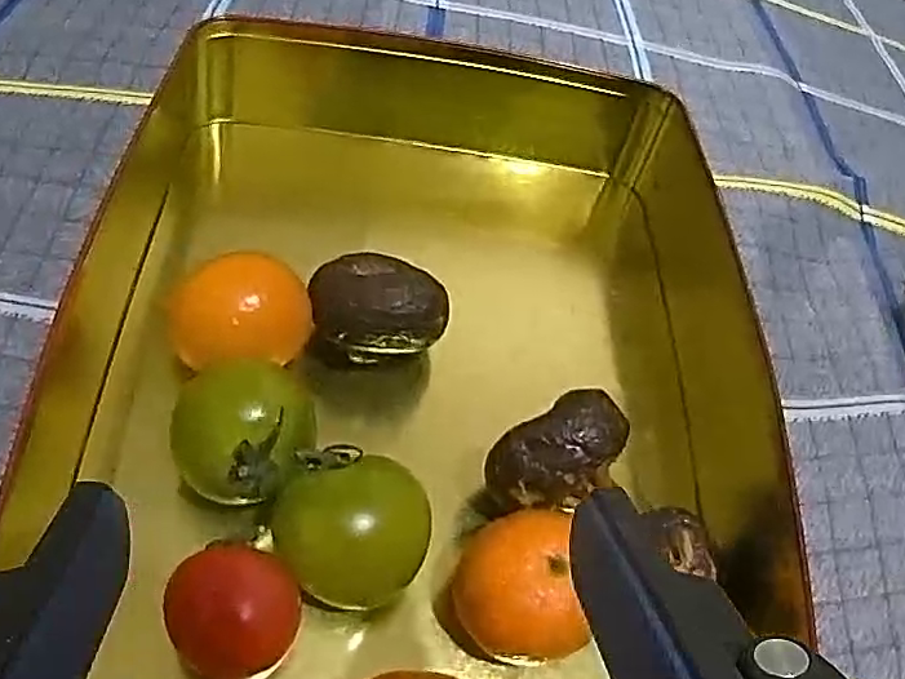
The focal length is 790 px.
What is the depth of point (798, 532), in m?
0.156
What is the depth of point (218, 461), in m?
0.179
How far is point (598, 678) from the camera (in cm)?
17.7
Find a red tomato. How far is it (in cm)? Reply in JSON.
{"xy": [230, 598], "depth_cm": 15.8}
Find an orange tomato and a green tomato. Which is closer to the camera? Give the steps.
Orange tomato: at (245, 301), depth ≈ 20.7 cm
Green tomato: at (245, 417), depth ≈ 18.1 cm
Comparison: 18.1 < 20.7
Closer: green tomato
